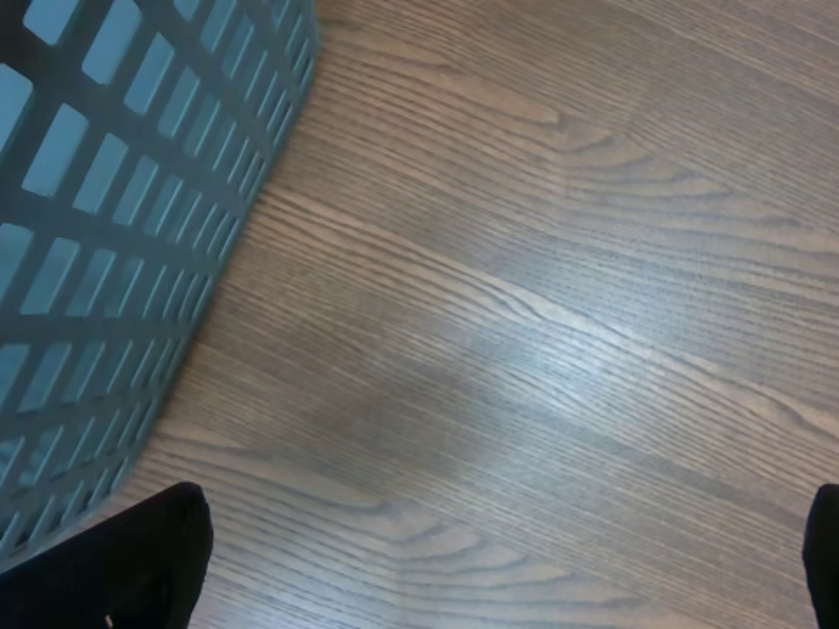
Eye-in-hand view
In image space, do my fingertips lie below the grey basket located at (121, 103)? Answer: yes
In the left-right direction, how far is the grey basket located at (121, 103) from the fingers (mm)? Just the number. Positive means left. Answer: 119
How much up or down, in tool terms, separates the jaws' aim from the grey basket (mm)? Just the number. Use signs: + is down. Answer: -54
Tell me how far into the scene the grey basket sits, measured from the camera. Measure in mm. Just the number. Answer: 178
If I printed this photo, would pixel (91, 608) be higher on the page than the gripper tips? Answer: no
